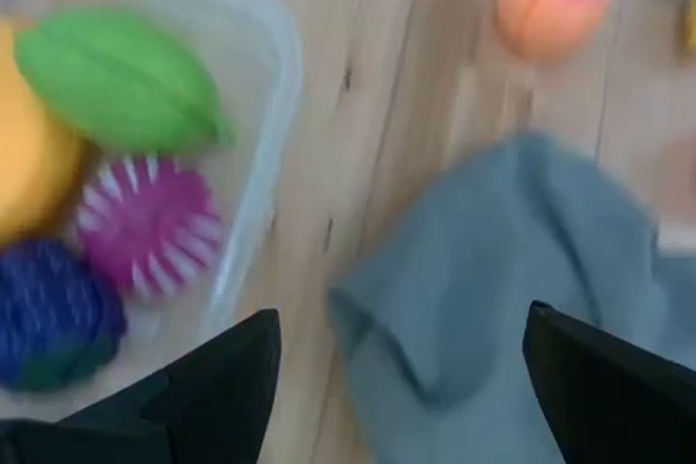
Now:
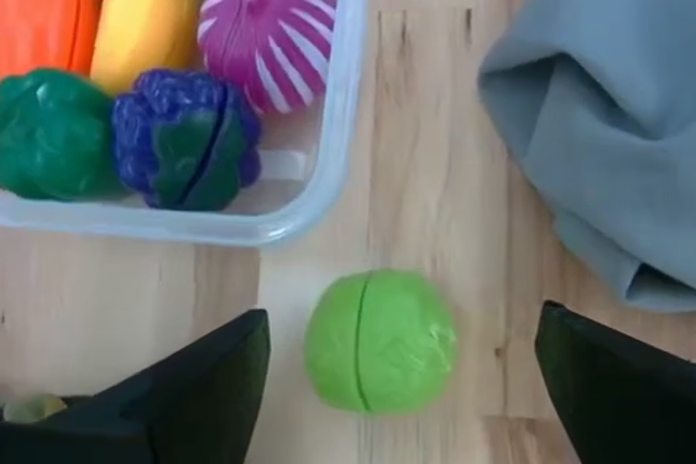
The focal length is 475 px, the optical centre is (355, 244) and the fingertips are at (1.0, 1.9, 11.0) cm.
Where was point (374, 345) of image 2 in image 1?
out of view
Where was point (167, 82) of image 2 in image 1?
[40, 295]
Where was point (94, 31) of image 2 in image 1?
out of view
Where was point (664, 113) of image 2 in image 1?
[441, 385]
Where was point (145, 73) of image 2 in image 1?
[16, 256]
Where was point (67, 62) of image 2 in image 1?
out of view
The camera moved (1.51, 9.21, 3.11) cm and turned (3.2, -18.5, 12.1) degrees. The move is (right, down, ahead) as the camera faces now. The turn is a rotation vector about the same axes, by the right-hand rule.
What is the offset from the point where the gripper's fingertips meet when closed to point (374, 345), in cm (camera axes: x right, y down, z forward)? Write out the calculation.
Match in image 1: out of view, so can't triangulate
Estimated depth ≈ 14.7 cm
Right of the camera = (x − centre x) × depth ÷ focal length = (374 − 355) × 14.7 ÷ 475 = 0.6 cm
Down from the camera = (y − centre y) × depth ÷ focal length = (345 − 244) × 14.7 ÷ 475 = 3.1 cm
Offset = (right, down, depth) − fingertips = (0.6, 3.1, 14.7) − (1.0, 1.9, 11.0) = (-0.4, 1.2, 3.7) cm
Would closing now pinch that exact spot? no
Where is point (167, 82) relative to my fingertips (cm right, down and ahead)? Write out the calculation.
Match in image 1: (40, 295)
Lens distortion: small
With the camera's turn undone = (40, 295) rotated by (-3.2, 18.5, -12.1) degrees = (242, 355)
Parallax in y = 355 − 82 = 273 px
Pixels from centre = 355 − 244 = 111 px
Depth = (focal length × move down − pixels from centre × move ahead) ÷ parallax = (475 × 9.21 − 111 × 3.11) ÷ 273 = (4374.75 − 345.21) ÷ 273 = 4029.54 ÷ 273 = 14.8 cm
Right of the camera = (x − centre x) × depth ÷ focal length = (167 − 355) × 14.8 ÷ 475 = -5.9 cm
Down from the camera = (y − centre y) × depth ÷ focal length = (82 − 244) × 14.8 ÷ 475 = -5.0 cm
Offset = (right, down, depth) − fingertips = (-5.9, -5.0, 14.8) − (1.0, 1.9, 11.0) = (-6.9, -6.9, 3.8) cm
Would closing now pinch that exact spot? no
